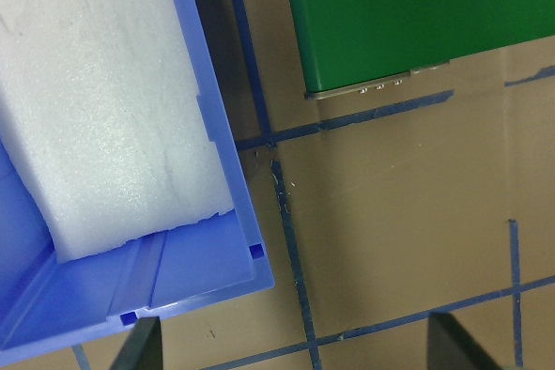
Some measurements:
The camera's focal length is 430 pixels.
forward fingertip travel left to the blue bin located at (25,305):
16.0 cm
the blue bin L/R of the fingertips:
left
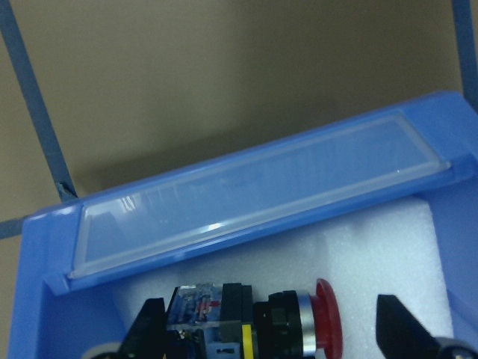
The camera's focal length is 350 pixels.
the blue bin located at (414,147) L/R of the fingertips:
right
